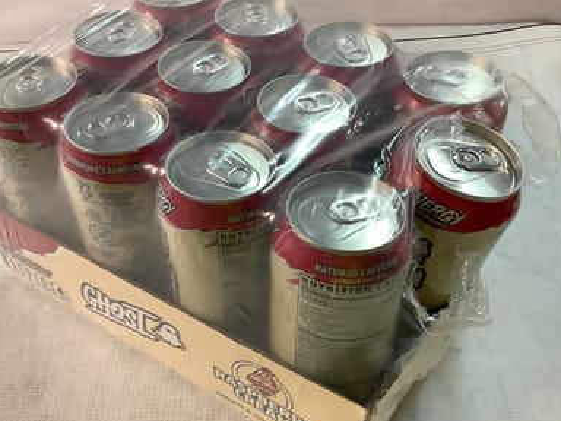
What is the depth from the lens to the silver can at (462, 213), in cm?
39.1
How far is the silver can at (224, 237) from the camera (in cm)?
37.2
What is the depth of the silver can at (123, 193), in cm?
39.6
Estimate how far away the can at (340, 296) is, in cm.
35.0
